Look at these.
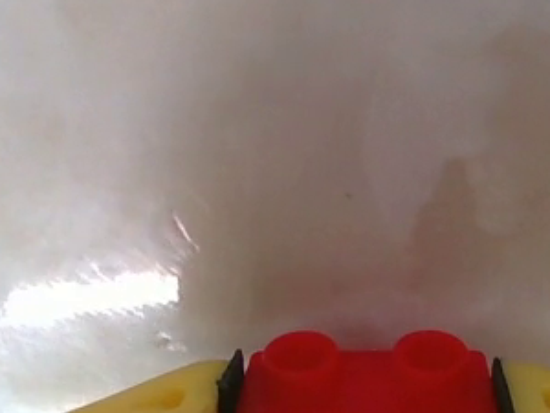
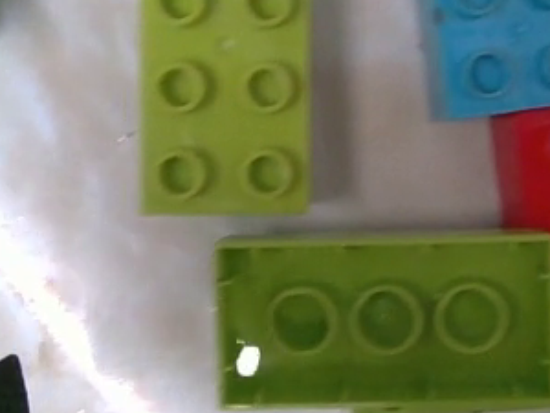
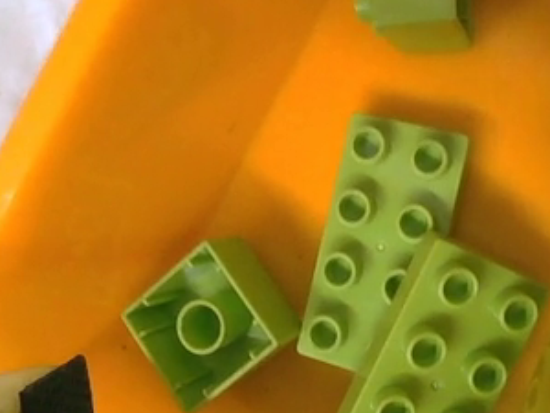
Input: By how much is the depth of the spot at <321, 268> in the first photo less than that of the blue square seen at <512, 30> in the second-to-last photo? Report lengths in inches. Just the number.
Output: 1.3
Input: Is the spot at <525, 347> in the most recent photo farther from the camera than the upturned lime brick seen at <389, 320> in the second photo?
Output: Yes
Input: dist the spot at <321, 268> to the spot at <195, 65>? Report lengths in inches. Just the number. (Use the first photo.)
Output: 1.3
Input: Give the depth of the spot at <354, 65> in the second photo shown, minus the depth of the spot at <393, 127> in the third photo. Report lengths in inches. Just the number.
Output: -1.0
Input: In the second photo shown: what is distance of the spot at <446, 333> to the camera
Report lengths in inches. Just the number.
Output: 5.4
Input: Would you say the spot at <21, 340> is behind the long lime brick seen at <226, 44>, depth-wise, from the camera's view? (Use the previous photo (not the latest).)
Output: Yes
